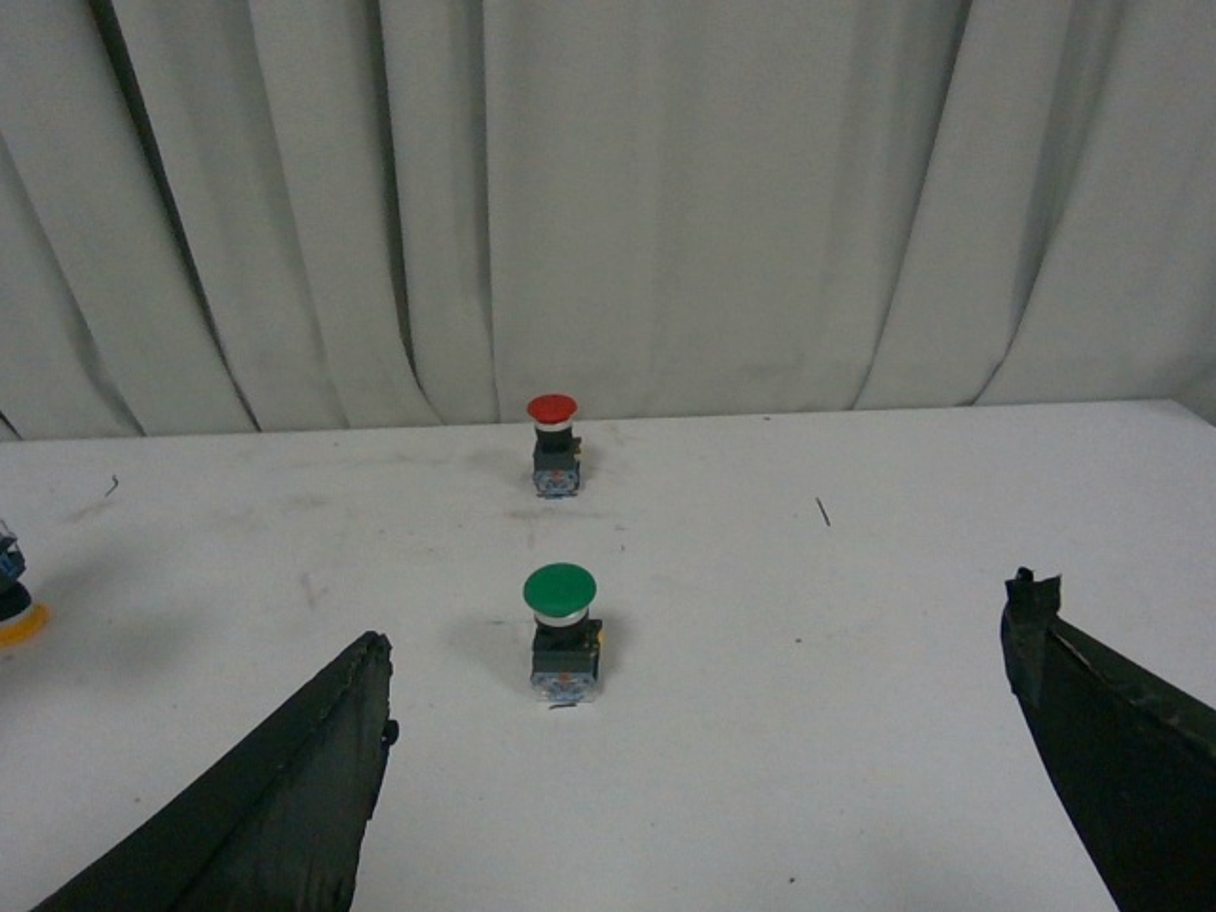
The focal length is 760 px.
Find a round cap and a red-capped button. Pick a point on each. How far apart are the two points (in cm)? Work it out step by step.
Round cap: at (559, 589), depth: about 39.9 cm
Red-capped button: at (551, 409), depth: about 58.4 cm
Offset across the image: about 11.0 cm
Depth offset = 58.4 - 39.9 = 18.5 cm
Straight-line distance = sqrt(offset across the image^2 + depth offset^2) = sqrt(11.0^2 + 18.5^2) = 21.5 cm
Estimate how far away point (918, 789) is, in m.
0.377
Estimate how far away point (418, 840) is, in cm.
36.1
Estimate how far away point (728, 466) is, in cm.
64.9
